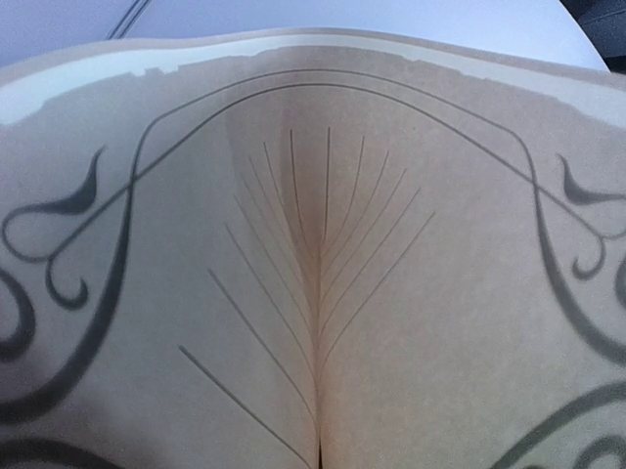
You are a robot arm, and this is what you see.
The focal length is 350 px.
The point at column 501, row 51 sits five hundred ninety-three millimetres from the camera.
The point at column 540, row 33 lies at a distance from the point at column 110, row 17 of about nine hundred sixty-six millimetres.
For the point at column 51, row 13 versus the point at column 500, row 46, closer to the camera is the point at column 51, row 13.
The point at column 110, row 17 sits five hundred seventy-two millimetres from the camera.
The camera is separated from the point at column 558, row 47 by five hundred sixty-seven millimetres.
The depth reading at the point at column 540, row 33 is five hundred sixty-five millimetres.
